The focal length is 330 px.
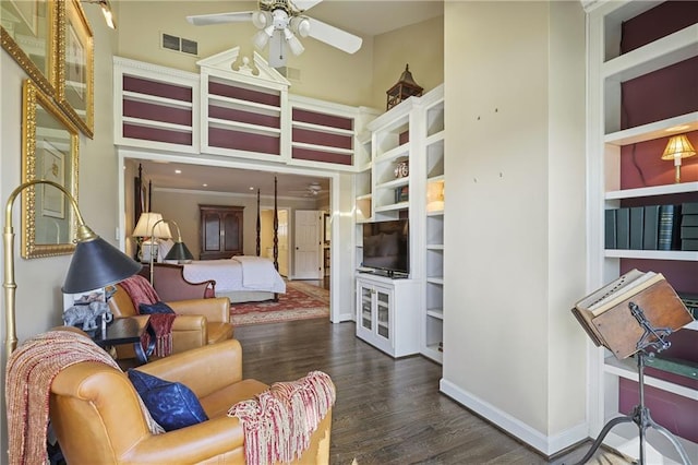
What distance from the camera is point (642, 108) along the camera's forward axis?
6.41 feet

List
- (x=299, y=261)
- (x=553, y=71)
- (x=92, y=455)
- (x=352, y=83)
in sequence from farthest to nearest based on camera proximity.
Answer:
(x=299, y=261) > (x=352, y=83) > (x=553, y=71) > (x=92, y=455)

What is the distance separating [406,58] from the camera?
4.26 meters

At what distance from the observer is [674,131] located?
1.77 metres

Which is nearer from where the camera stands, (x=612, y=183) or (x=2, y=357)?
(x=2, y=357)

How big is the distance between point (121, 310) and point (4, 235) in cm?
146

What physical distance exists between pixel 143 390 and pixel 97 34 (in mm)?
2904

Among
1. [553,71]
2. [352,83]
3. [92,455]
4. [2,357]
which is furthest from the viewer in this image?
[352,83]

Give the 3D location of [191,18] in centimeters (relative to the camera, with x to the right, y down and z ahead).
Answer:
(-105, -143, 221)

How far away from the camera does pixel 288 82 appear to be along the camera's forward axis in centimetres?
399

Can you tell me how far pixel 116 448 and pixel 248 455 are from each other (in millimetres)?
384

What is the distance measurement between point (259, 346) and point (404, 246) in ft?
6.42

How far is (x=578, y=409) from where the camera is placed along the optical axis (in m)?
2.01

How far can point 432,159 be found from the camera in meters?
3.45

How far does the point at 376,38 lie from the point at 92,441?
5.17m

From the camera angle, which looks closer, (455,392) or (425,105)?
(455,392)

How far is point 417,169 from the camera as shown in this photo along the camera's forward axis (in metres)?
3.46

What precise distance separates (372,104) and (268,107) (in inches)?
63.4

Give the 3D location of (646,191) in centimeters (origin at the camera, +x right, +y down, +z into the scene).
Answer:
(158, -22, 177)

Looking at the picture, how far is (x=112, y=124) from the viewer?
323 cm

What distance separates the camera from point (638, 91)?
197 cm

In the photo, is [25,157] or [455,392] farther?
[455,392]

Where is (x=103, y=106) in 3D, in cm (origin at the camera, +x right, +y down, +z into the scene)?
(-214, -109, 289)
